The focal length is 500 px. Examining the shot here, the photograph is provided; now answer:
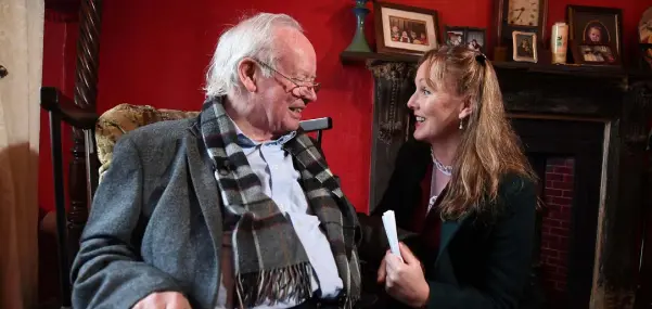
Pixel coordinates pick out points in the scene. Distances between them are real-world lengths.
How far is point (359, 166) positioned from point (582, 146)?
1.26 m

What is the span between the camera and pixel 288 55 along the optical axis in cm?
121

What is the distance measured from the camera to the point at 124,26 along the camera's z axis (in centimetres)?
219

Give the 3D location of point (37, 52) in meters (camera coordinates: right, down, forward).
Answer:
(-0.92, -0.33, 1.60)

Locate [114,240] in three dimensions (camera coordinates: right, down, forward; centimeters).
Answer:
(-43, 18, 103)

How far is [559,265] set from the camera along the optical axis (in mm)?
2916

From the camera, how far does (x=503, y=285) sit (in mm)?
1322

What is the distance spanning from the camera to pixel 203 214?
41.1 inches

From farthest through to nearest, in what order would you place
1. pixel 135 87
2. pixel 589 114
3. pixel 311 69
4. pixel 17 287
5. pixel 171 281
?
pixel 589 114, pixel 135 87, pixel 17 287, pixel 311 69, pixel 171 281

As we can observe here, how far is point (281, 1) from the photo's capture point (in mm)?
2348

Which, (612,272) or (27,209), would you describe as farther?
(612,272)

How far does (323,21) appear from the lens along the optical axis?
7.88 feet

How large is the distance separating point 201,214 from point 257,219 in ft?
0.40

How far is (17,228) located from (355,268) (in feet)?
3.56

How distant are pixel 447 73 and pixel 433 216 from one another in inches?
17.5

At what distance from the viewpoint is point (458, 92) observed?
1.54 meters

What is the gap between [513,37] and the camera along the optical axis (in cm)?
251

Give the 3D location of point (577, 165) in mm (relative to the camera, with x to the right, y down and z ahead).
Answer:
(1388, 60, 2754)

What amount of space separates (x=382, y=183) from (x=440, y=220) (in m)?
0.97

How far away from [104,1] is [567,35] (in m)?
2.23

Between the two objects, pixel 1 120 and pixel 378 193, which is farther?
pixel 378 193

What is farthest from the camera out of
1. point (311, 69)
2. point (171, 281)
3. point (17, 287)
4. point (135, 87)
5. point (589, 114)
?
point (589, 114)
